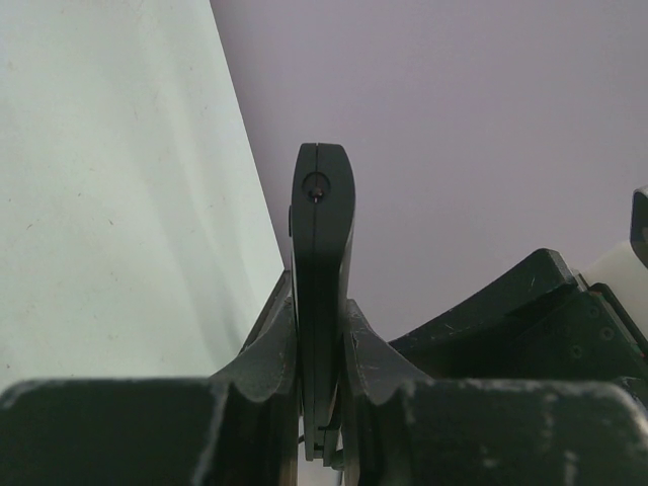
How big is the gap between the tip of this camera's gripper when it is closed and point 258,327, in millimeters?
440

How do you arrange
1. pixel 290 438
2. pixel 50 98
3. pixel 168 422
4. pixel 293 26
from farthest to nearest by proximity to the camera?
pixel 293 26 > pixel 50 98 > pixel 290 438 > pixel 168 422

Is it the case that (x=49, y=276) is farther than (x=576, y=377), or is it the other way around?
(x=49, y=276)

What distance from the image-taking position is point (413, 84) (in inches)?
25.65

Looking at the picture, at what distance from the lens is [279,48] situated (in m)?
0.656

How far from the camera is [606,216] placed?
688 mm

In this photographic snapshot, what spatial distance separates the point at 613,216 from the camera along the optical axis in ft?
2.255

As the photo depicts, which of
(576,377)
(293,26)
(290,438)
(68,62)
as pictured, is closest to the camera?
(290,438)

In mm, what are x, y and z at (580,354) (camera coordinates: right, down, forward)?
(105, 45, 163)

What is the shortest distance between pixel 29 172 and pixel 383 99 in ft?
1.786

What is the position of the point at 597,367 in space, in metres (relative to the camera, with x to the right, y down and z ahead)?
(0.108, 0.048, 0.156)

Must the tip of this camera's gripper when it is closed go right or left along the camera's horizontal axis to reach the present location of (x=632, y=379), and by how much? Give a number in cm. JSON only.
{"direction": "right", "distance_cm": 11.3}

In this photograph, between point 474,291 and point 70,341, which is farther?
point 474,291

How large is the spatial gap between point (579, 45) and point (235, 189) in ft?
1.865

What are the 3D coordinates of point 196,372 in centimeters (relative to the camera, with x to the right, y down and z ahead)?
(-12.9, 12.5, 39.0)

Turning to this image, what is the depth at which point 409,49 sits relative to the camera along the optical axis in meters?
0.634

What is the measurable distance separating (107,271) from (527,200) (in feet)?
2.172

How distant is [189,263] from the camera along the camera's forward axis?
41.5 centimetres

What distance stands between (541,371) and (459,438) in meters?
0.177

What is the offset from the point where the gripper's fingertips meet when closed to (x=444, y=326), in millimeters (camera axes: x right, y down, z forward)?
(60, 22, 46)

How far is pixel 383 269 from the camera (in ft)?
2.545

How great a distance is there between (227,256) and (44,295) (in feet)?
0.892

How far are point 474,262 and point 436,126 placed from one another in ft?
0.870

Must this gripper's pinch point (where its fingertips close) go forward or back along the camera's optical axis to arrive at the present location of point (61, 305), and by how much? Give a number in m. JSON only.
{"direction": "forward", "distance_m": 0.101}

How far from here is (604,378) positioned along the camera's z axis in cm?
15.2

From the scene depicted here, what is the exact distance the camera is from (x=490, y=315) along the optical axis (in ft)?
0.616

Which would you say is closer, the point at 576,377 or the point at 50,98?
the point at 576,377
